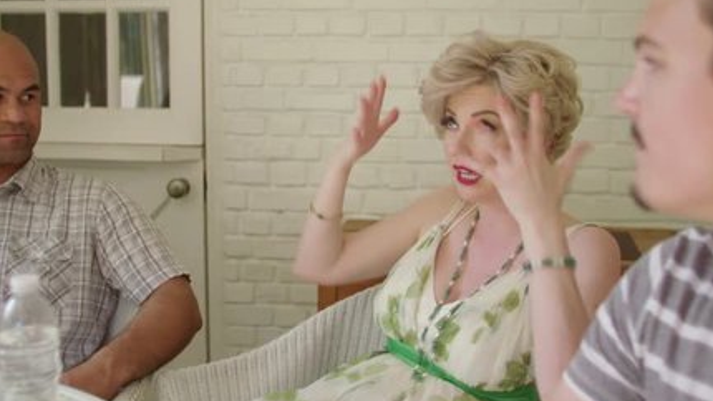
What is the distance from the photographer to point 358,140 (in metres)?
1.96

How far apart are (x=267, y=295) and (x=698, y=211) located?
7.75 feet

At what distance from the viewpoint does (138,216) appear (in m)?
2.18

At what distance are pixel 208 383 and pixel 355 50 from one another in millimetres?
1482

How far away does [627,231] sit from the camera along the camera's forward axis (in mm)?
2706

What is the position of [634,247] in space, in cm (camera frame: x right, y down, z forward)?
(83, 14, 247)

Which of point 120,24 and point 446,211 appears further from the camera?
point 120,24

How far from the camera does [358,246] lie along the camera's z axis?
2.04m

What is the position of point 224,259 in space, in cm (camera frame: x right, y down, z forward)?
(-50, 22, 314)

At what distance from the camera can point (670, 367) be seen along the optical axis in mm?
964

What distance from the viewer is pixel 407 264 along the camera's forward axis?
1.86 meters

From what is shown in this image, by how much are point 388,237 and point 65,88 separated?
180 centimetres

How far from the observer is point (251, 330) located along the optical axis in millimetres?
3163

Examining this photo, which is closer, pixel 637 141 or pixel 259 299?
pixel 637 141

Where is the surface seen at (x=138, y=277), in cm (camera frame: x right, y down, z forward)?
(-54, 19, 208)

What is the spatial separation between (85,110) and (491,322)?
2.14m

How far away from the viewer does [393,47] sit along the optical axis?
2918 millimetres

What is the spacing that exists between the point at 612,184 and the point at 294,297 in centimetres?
123

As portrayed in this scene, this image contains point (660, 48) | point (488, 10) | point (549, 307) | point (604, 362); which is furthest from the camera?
point (488, 10)

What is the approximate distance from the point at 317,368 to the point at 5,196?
0.96m

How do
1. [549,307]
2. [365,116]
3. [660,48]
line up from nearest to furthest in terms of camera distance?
[660,48] < [549,307] < [365,116]

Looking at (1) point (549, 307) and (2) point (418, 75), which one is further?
(2) point (418, 75)

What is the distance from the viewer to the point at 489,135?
177 cm
